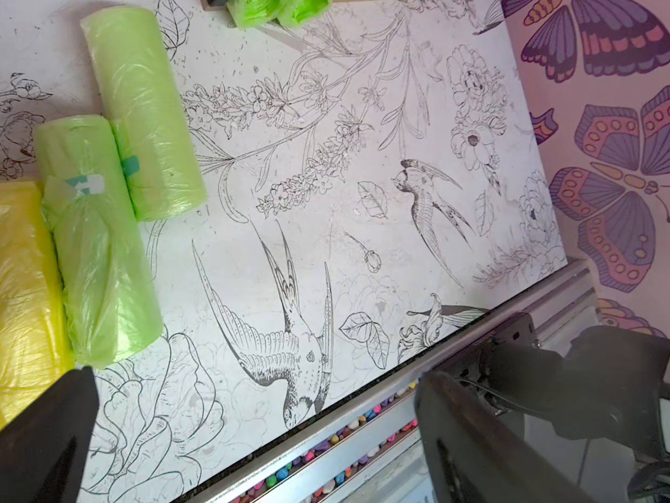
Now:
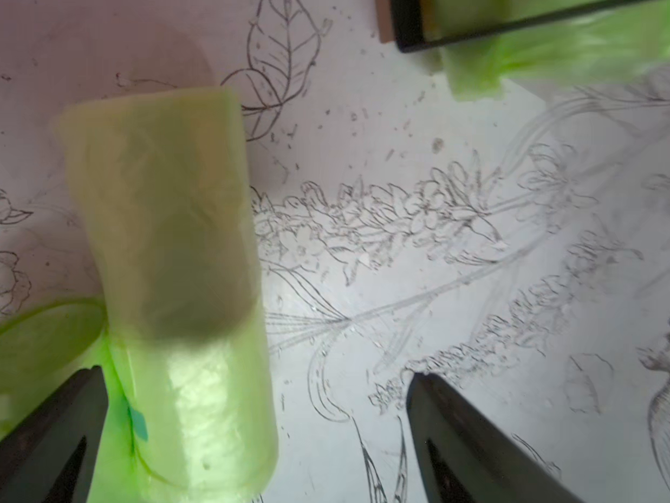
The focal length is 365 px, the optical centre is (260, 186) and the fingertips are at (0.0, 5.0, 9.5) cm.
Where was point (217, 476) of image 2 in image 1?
[177, 181]
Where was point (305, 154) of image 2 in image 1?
[192, 70]
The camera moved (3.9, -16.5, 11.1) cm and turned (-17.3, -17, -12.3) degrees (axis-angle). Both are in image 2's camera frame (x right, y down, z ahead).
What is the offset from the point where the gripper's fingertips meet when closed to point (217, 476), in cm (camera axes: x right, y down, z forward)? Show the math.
Match in image 1: (177, 181)
Lens distortion: small
Corrected for the turn = (177, 181) rotated by (17.3, 17, 12.3) degrees = (301, 62)
Disparity in y = 62 − 476 = -414 px
Pixels from centre = 62 − 186 = -124 px
Depth = (focal length × move down − pixels from centre × move ahead) ÷ disparity = (365 × (-16.5) − (-124) × 11.1) ÷ (-414) = (-6022.5 − (-1376.4)) ÷ (-414) = -4646.1 ÷ (-414) = 11.2 cm
Right of the camera ≈ -1.3 cm
Down from the camera ≈ 8.4 cm
From the fingertips = (right, down, depth) − fingertips = (-1.3, 8.4, 11.2) − (0.0, 5.0, 9.5) = (-1.3, 3.4, 1.7) cm
Between the fingers? no
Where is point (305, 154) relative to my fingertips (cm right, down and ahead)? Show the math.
Match in image 1: (192, 70)
Lens distortion: small
Corrected for the turn = (192, 70) rotated by (17.3, 17, 12.3) degrees = (343, -71)
Disparity in y = -71 − 154 = -225 px
Pixels from centre = -71 − 186 = -257 px
Depth = (focal length × move down − pixels from centre × move ahead) ÷ disparity = (365 × (-16.5) − (-257) × 11.1) ÷ (-225) = (-6022.5 − (-2852.7)) ÷ (-225) = -3169.8 ÷ (-225) = 14.1 cm
Right of the camera = (x − centre x) × depth ÷ focal length = (305 − 260) × 14.1 ÷ 365 = 1.7 cm
Down from the camera = (y − centre y) × depth ÷ focal length = (154 − 186) × 14.1 ÷ 365 = -1.2 cm
From the fingertips = (right, down, depth) − fingertips = (1.7, -1.2, 14.1) − (0.0, 5.0, 9.5) = (1.7, -6.2, 4.6) cm
Between the fingers? no
